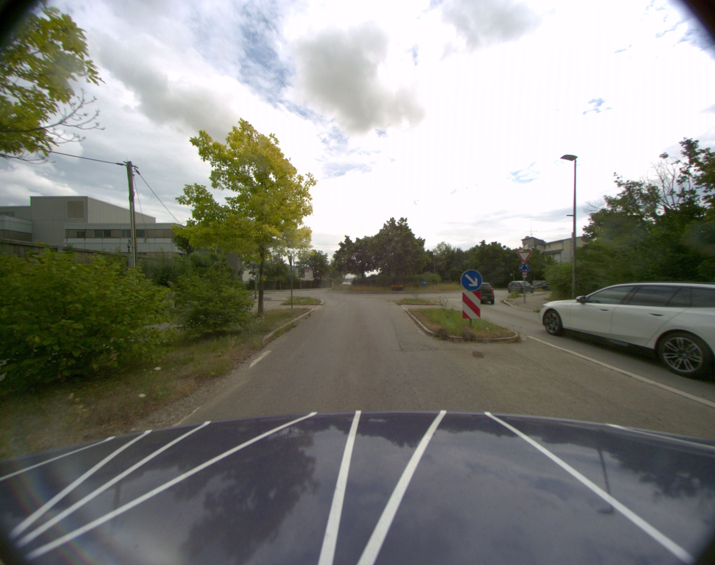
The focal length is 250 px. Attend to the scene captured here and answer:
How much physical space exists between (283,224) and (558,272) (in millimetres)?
16818

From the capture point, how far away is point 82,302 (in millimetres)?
3690

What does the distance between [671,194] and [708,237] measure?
1.76 m

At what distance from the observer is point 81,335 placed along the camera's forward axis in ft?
11.0

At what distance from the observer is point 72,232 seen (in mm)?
47733

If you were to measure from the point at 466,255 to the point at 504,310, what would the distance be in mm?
47241

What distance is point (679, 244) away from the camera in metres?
7.85

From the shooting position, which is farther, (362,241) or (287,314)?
(362,241)

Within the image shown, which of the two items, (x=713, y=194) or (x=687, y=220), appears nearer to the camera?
(x=713, y=194)

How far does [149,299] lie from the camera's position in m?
3.98

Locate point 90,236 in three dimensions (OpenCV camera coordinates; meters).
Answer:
(-50.95, -9.15, 47.62)

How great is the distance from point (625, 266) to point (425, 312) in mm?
7824

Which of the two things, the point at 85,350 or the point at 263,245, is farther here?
the point at 263,245

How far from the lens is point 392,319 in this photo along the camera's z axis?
10106 mm

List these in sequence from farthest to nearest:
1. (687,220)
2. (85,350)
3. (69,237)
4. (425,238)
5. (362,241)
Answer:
1. (69,237)
2. (362,241)
3. (425,238)
4. (687,220)
5. (85,350)

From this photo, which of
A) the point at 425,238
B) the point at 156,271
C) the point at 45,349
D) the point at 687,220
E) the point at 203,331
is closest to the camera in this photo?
the point at 45,349

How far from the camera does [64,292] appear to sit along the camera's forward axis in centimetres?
334

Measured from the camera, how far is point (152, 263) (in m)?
13.1

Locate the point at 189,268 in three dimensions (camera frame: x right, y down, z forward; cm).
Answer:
(-1088, -110, 1609)

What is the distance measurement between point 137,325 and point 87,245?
213ft

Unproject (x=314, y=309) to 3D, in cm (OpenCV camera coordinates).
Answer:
(-256, 142, 1452)

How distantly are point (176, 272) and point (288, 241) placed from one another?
9.41 m

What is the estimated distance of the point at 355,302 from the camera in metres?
19.9
